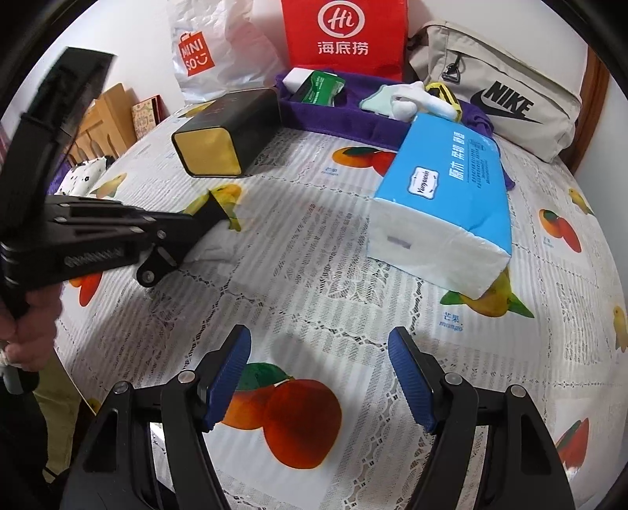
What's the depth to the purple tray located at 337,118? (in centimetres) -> Roughly 24.2 cm from the viewpoint.
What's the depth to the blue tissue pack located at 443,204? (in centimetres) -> Roughly 11.6 cm from the viewpoint.
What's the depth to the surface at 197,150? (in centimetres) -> Roughly 20.4 cm from the viewpoint.
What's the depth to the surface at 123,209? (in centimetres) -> Roughly 13.4 cm from the viewpoint.
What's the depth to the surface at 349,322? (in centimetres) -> Roughly 14.2 cm from the viewpoint.
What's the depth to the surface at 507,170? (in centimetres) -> Roughly 23.0 cm from the viewpoint.
